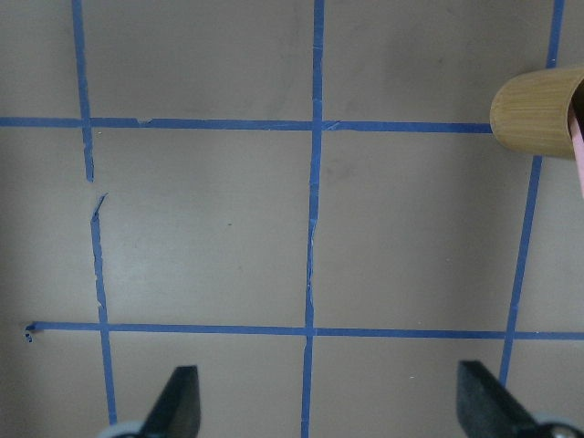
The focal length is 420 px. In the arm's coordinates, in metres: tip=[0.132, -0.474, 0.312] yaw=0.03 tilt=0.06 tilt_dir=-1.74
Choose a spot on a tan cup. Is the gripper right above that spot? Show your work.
Tan cup: pixel (530, 105)
Where the gripper would land: (308, 221)
Offset right in the image ≈ 0.193 m
Offset up in the image ≈ 0.113 m
Image right, in the arm's axes = (cos(yaw), sin(yaw)) = (cos(0.03), sin(0.03)) = (1.000, 0.030)
Image up, in the arm's axes = (-sin(yaw), cos(yaw)) = (-0.030, 1.000)
Move = offset right * image right + offset up * image up = 0.193 * (1.000, 0.030) + 0.113 * (-0.030, 1.000) = (0.190, 0.119) m
New position = tip + move = (0.132, -0.474) + (0.190, 0.119) = (0.322, -0.355) m
Distance to move = sqrt(0.190^2 + 0.119^2) = 0.224 m
Lined up (within 0.02 m)? 0.224 >= 0.02, so no
